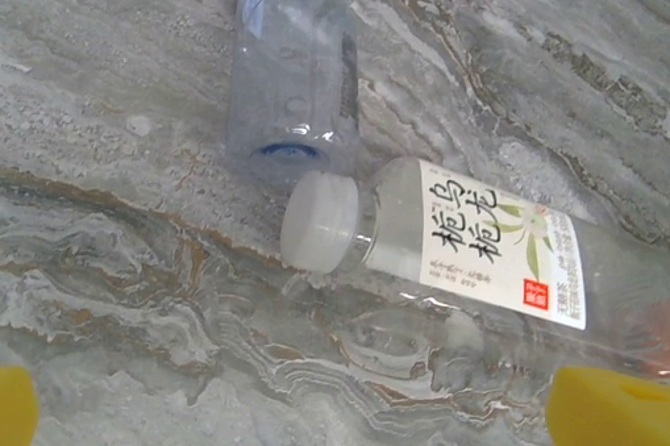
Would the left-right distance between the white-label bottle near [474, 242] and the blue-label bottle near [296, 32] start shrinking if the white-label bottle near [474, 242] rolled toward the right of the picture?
no

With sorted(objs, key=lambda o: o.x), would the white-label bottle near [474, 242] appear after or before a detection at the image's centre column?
after

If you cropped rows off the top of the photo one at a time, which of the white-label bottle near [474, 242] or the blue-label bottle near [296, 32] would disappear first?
the blue-label bottle

